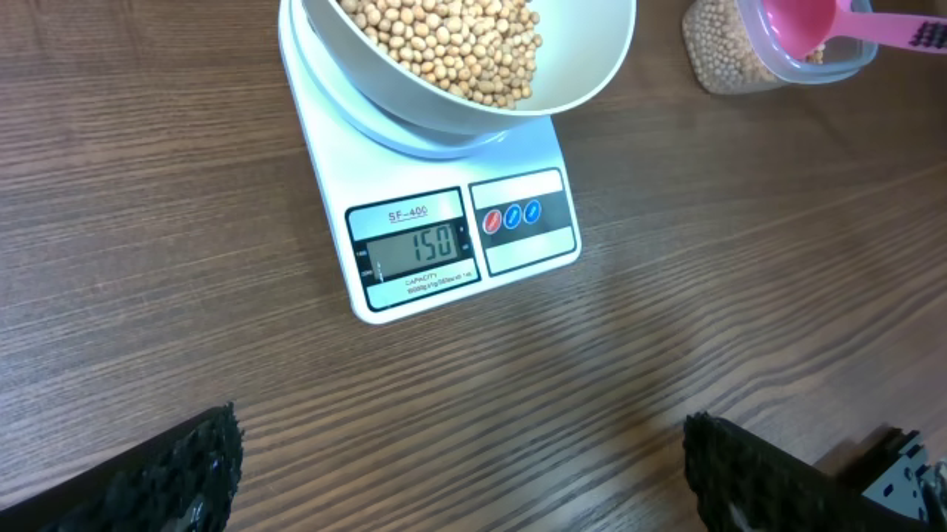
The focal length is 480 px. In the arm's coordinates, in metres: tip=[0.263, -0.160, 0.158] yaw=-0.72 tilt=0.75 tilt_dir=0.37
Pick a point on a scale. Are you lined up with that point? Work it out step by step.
Scale: at (452, 209)
Going straight down, the gripper lands at: (340, 387)
Offset right in the picture: about 0.051 m
Offset up in the picture: about 0.098 m
Picture right, in the arm's axes = (cos(yaw), sin(yaw)) = (cos(-0.72), sin(-0.72)) = (0.752, -0.659)
Picture up, in the arm's axes = (-sin(yaw), cos(yaw)) = (0.659, 0.752)
Move = offset right * picture right + offset up * picture up = 0.051 * (0.752, -0.659) + 0.098 * (0.659, 0.752) = (0.103, 0.040) m
Goal = tip + move = (0.263, -0.160) + (0.103, 0.040) = (0.366, -0.120) m
Length of the move = sqrt(0.103^2 + 0.040^2) = 0.110 m
Lined up (within 0.02 m)? 0.110 >= 0.02, so no
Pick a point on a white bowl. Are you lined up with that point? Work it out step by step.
White bowl: at (586, 27)
Going straight down, the gripper lands at: (340, 387)
Offset right in the picture: about 0.105 m
Offset up in the picture: about 0.192 m
Picture right, in the arm's axes = (cos(yaw), sin(yaw)) = (cos(-0.72), sin(-0.72)) = (0.752, -0.659)
Picture up, in the arm's axes = (-sin(yaw), cos(yaw)) = (0.659, 0.752)
Move = offset right * picture right + offset up * picture up = 0.105 * (0.752, -0.659) + 0.192 * (0.659, 0.752) = (0.205, 0.075) m
Goal = tip + move = (0.263, -0.160) + (0.205, 0.075) = (0.468, -0.085) m
Length of the move = sqrt(0.205^2 + 0.075^2) = 0.218 m
Lined up (within 0.02 m)? 0.218 >= 0.02, so no
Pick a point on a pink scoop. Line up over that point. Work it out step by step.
Pink scoop: at (810, 24)
Going straight down, the gripper lands at: (340, 387)
Offset right in the picture: about 0.333 m
Offset up in the picture: about 0.279 m
Picture right, in the arm's axes = (cos(yaw), sin(yaw)) = (cos(-0.72), sin(-0.72)) = (0.752, -0.659)
Picture up, in the arm's axes = (-sin(yaw), cos(yaw)) = (0.659, 0.752)
Move = offset right * picture right + offset up * picture up = 0.333 * (0.752, -0.659) + 0.279 * (0.659, 0.752) = (0.434, -0.010) m
Goal = tip + move = (0.263, -0.160) + (0.434, -0.010) = (0.697, -0.170) m
Length of the move = sqrt(0.434^2 + (-0.010)^2) = 0.434 m
Lined up before moving (within 0.02 m)? 0.434 >= 0.02, so no
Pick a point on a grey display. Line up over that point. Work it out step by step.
Grey display: at (422, 249)
Going straight down, the gripper lands at: (340, 387)
Offset right in the picture: about 0.036 m
Offset up in the picture: about 0.074 m
Picture right, in the arm's axes = (cos(yaw), sin(yaw)) = (cos(-0.72), sin(-0.72)) = (0.752, -0.659)
Picture up, in the arm's axes = (-sin(yaw), cos(yaw)) = (0.659, 0.752)
Move = offset right * picture right + offset up * picture up = 0.036 * (0.752, -0.659) + 0.074 * (0.659, 0.752) = (0.076, 0.032) m
Goal = tip + move = (0.263, -0.160) + (0.076, 0.032) = (0.339, -0.128) m
Length of the move = sqrt(0.076^2 + 0.032^2) = 0.082 m
Lined up before moving (within 0.02 m)? 0.082 >= 0.02, so no
